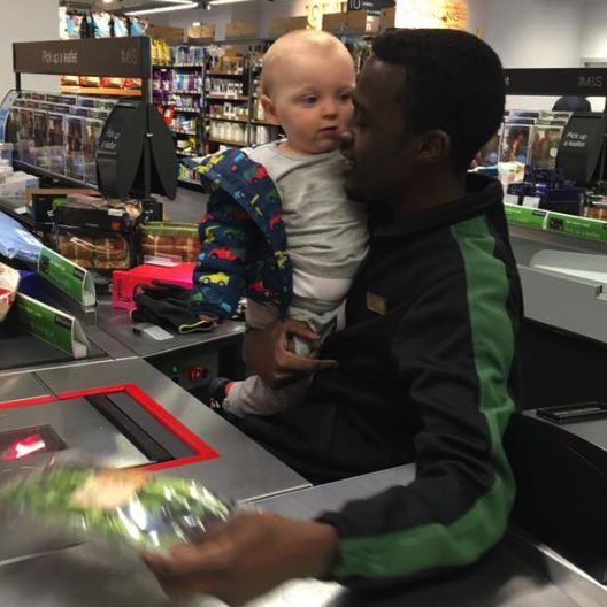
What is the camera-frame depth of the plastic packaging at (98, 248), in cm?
259.4
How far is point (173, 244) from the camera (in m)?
2.633
